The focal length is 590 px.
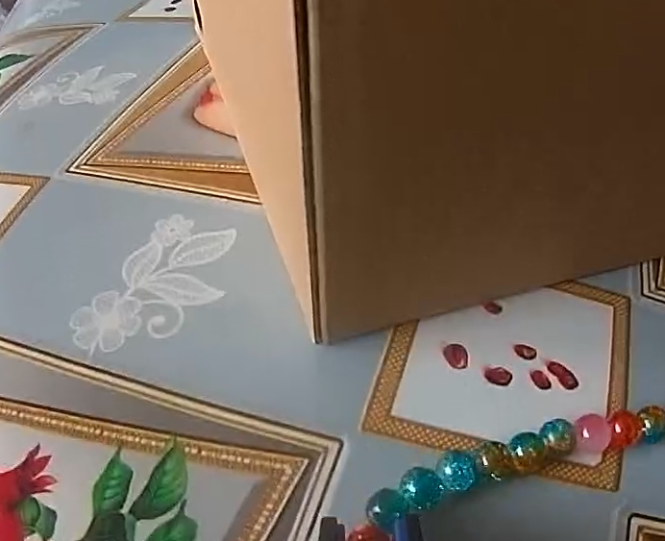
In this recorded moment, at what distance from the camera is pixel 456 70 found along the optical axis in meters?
0.106

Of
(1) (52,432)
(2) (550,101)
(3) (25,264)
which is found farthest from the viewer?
(3) (25,264)

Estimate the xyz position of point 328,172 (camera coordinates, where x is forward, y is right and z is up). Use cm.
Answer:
(11.5, -0.1, 1.9)

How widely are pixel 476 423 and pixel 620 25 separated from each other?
0.332ft

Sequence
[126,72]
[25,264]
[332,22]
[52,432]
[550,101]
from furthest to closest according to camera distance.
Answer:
[126,72] → [25,264] → [52,432] → [550,101] → [332,22]

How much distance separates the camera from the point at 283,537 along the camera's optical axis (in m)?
0.124

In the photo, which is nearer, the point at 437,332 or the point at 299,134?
the point at 299,134

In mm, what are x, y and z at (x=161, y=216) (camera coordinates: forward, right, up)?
(195, -57, 20)

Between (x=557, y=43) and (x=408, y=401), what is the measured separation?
93mm

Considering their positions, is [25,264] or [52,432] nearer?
[52,432]

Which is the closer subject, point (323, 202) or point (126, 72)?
point (323, 202)

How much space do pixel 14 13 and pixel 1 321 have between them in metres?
0.322

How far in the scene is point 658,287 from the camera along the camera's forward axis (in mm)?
173

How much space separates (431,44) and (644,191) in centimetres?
8.9

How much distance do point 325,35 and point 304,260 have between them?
0.191ft

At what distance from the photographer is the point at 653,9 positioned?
4.08 inches

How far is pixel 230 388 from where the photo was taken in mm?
150

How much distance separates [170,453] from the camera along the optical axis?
0.453 ft

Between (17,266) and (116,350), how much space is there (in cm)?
5.8

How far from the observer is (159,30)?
30.1 cm

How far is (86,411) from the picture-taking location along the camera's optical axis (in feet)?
0.479

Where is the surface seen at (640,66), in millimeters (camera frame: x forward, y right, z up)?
(116, 68, 50)

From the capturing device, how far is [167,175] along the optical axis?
21.0cm
